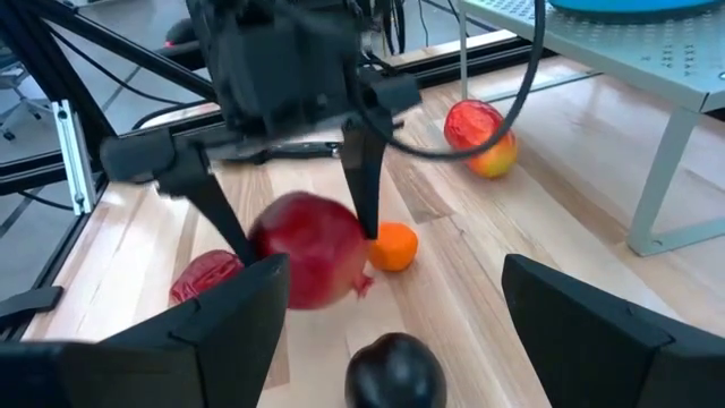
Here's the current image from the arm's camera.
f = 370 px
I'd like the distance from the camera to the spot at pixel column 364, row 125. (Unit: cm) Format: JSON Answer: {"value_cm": 22.8}
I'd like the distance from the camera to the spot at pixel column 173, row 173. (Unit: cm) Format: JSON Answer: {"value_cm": 18.8}
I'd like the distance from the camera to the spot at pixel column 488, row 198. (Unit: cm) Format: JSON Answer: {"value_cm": 36.1}
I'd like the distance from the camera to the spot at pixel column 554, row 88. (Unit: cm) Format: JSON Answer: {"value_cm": 51.4}
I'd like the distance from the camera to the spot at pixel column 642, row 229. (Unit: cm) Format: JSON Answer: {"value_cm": 26.8}
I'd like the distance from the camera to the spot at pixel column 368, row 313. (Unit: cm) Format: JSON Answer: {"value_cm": 28.2}
